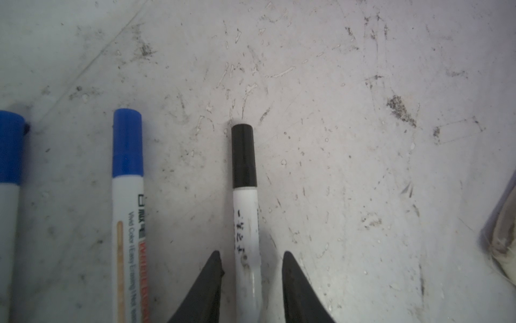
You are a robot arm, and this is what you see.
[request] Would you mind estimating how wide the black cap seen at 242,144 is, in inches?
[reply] 0.5 in
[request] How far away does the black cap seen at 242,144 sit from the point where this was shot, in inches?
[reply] 4.1 in
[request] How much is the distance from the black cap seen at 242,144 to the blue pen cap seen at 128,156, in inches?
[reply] 2.3 in
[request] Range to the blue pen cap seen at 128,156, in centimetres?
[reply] 9.3 cm
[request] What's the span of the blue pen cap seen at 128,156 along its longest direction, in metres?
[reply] 0.033 m
